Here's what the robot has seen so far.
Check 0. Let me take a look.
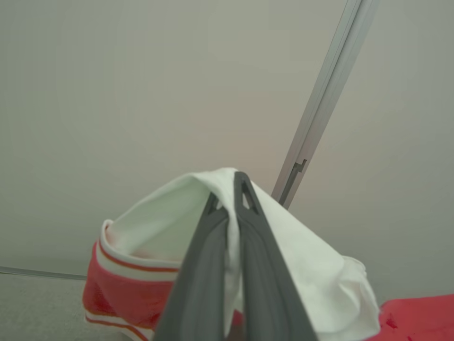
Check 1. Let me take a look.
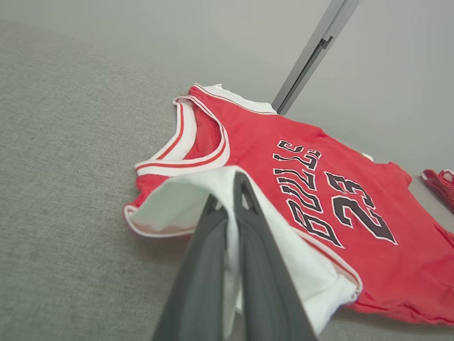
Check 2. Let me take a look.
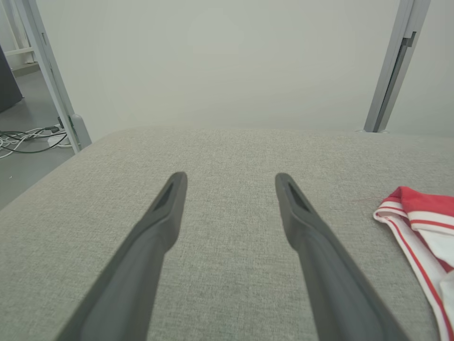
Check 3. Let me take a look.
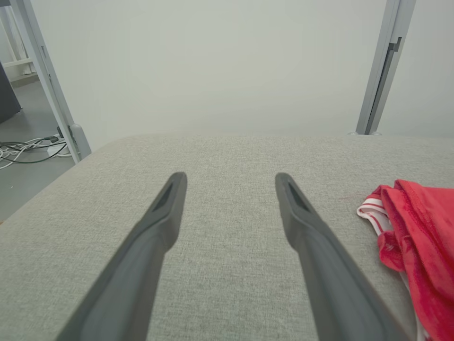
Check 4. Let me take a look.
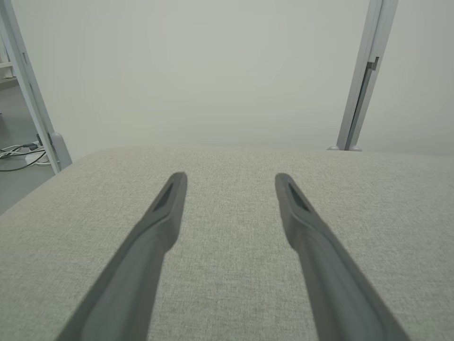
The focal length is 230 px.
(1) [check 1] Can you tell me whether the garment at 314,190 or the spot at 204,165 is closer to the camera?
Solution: the spot at 204,165
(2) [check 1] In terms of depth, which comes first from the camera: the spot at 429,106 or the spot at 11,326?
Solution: the spot at 11,326
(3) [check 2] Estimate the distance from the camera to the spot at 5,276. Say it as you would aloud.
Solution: twenty centimetres
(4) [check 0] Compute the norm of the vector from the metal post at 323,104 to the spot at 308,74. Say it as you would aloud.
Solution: seven centimetres
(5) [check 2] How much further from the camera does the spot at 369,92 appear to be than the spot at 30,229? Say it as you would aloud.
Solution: thirty-seven centimetres
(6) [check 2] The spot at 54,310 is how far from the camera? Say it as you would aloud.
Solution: seventeen centimetres
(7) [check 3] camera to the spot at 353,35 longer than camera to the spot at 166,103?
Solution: no
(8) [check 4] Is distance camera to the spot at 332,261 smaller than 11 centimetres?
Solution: yes
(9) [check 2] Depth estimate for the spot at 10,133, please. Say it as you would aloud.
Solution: one hundred thirty-six centimetres
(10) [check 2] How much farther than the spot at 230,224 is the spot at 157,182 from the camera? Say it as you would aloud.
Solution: six centimetres
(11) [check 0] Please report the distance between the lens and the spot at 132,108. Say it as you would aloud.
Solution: forty-six centimetres
